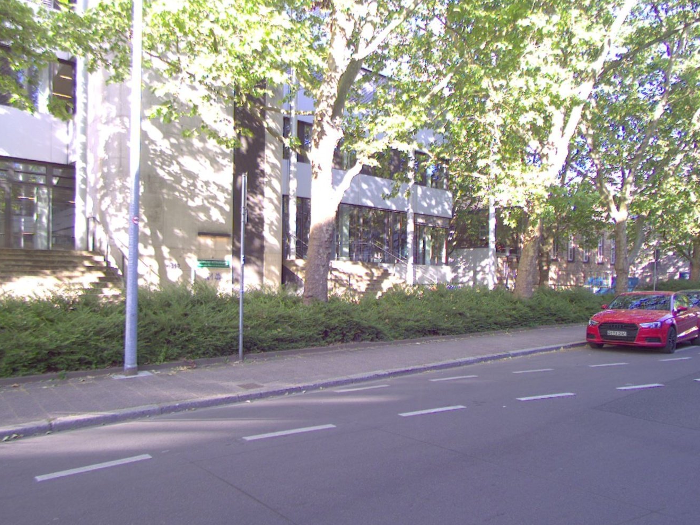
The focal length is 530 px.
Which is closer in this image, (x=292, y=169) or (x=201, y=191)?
(x=201, y=191)

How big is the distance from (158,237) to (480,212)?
28.1m

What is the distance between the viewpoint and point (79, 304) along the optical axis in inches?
335

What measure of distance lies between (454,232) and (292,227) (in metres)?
26.1

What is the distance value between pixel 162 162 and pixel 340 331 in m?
9.15

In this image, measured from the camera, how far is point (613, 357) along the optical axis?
37.4 ft

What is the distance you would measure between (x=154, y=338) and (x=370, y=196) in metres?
22.4

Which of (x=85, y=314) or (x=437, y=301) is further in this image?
(x=437, y=301)

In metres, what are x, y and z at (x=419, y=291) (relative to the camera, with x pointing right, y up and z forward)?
(2.01, -0.82, 15.46)

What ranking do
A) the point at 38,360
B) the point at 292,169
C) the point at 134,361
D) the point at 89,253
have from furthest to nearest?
the point at 292,169 → the point at 89,253 → the point at 134,361 → the point at 38,360

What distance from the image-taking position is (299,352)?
10139mm

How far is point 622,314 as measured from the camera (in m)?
12.9

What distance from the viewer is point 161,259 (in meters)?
16.5

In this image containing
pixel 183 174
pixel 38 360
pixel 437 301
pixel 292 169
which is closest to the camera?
pixel 38 360

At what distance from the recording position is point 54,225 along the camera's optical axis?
20.6 meters

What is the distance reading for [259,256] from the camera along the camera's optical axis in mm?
19141

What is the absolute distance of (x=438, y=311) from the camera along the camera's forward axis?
543 inches

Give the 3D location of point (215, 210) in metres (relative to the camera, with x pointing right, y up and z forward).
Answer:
(-4.64, 1.72, 17.88)

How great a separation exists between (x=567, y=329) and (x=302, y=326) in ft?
31.5

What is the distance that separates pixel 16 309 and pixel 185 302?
2551 mm

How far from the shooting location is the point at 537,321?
16511 mm

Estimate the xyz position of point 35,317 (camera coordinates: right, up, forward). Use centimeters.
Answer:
(-502, -84, 807)

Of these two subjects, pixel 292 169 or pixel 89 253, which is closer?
pixel 89 253
